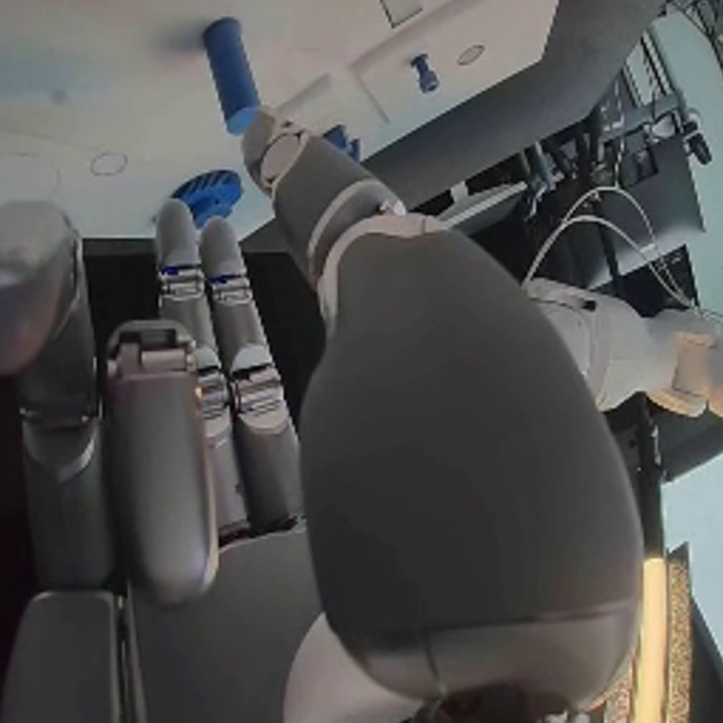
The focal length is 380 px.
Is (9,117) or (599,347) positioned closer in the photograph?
(9,117)

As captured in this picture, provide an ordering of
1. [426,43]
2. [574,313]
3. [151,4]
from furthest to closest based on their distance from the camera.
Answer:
[574,313], [426,43], [151,4]

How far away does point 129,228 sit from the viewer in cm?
27.6

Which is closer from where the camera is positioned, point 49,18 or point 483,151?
point 49,18

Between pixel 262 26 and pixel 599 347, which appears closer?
pixel 262 26

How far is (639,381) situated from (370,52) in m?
0.40

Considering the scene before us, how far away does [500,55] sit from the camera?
0.888 feet

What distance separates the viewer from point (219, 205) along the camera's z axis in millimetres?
277

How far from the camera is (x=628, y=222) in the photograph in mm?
1338

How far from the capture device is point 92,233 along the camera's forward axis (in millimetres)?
249

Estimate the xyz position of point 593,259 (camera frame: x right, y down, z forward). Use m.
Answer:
(1.050, -0.337, 1.515)

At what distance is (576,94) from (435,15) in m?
0.43

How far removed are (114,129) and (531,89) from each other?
1.455ft

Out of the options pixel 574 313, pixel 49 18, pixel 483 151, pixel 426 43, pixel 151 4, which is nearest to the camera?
pixel 49 18

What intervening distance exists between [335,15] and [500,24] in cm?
14.1

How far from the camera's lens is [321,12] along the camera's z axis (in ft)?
0.52

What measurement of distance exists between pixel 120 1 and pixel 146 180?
139 mm

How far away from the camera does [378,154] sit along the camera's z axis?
0.39 meters

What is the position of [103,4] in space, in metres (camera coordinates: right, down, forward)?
(-0.096, -0.106, 0.095)

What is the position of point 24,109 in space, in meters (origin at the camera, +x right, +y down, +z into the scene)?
(-0.150, -0.087, 0.111)

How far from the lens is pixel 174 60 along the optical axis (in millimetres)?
142

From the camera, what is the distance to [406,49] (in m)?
0.21

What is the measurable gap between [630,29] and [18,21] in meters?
0.54
